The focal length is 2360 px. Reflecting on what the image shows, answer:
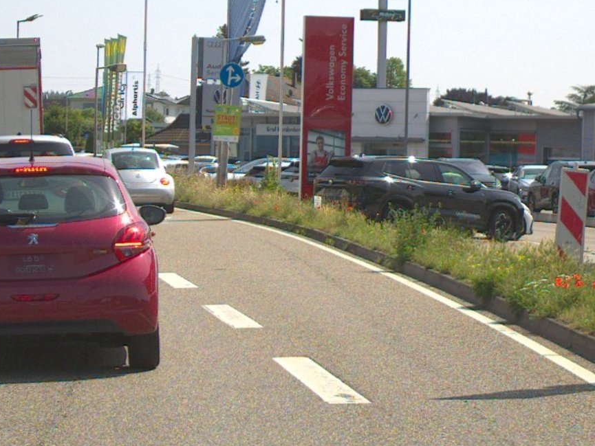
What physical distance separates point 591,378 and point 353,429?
2799 mm

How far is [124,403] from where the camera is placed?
46.4 ft

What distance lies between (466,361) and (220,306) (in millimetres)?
6405

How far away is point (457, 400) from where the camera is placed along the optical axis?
1418 cm

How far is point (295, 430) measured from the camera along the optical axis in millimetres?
12631

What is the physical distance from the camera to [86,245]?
50.4 feet

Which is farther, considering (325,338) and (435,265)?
(435,265)

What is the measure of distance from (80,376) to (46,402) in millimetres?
1534

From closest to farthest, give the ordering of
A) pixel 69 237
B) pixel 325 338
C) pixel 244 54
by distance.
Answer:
1. pixel 69 237
2. pixel 325 338
3. pixel 244 54

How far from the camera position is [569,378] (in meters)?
15.3

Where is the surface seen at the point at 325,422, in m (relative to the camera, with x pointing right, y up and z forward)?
(0.16, -1.09, 12.93)

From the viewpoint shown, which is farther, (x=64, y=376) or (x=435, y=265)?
(x=435, y=265)

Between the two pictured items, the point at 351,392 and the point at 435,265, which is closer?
the point at 351,392

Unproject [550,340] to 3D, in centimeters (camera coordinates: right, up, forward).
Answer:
(194, -90, 1820)

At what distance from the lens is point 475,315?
2061cm

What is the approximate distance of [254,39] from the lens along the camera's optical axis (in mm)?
62572

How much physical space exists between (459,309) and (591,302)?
3.14m

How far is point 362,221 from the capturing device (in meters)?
37.9

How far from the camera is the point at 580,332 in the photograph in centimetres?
1788

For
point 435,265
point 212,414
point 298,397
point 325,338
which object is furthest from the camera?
point 435,265

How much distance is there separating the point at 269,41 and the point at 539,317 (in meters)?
42.6

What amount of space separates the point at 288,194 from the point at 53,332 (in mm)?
31251

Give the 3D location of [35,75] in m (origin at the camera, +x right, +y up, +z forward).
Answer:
(-5.17, 2.90, 46.35)
